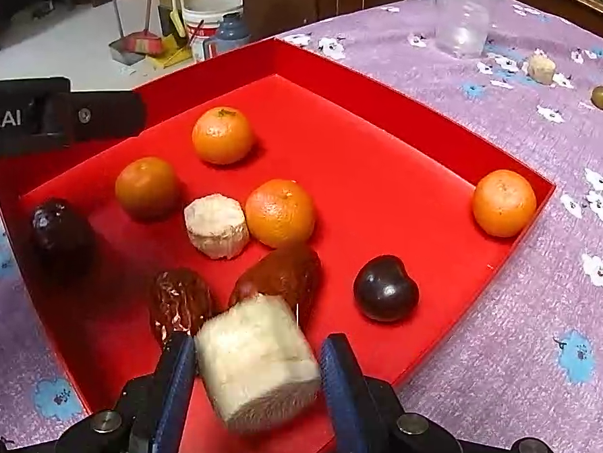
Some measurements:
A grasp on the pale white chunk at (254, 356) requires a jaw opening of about 0.033 m.
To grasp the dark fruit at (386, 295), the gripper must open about 0.025 m.
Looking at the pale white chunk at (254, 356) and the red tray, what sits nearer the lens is the pale white chunk.
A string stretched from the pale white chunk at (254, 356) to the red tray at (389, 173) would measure 0.160 m.
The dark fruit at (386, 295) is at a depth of 0.160 m.
